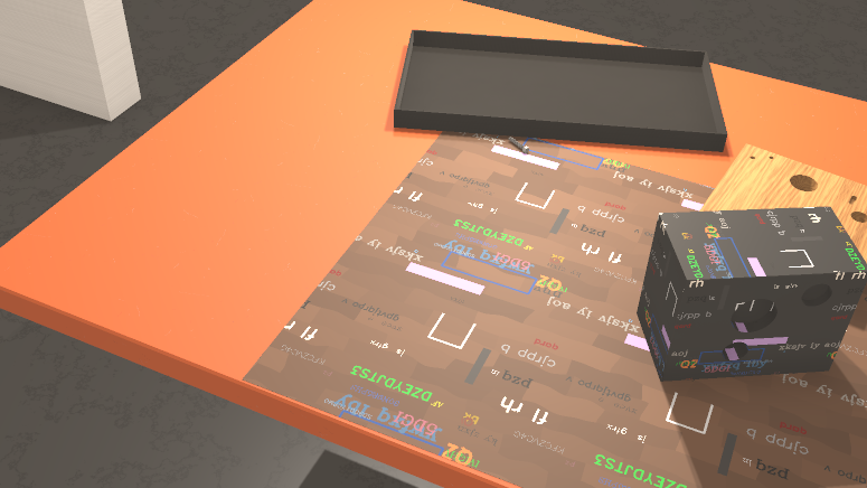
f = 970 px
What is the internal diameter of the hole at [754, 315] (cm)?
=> 3.6
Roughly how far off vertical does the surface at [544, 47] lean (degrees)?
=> 0
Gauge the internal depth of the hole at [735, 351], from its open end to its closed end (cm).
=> 1.2
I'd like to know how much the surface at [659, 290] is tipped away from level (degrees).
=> 90
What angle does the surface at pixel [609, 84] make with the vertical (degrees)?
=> 90
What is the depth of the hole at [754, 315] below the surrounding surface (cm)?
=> 1.0
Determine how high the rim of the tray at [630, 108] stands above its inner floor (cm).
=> 2.1
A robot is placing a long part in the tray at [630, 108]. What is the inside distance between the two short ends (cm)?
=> 34.2
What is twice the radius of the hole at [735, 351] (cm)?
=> 2.1
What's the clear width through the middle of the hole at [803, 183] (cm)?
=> 2.7
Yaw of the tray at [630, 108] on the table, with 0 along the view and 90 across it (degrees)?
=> 86
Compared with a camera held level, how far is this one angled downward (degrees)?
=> 41
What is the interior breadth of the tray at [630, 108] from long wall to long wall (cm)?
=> 16.6
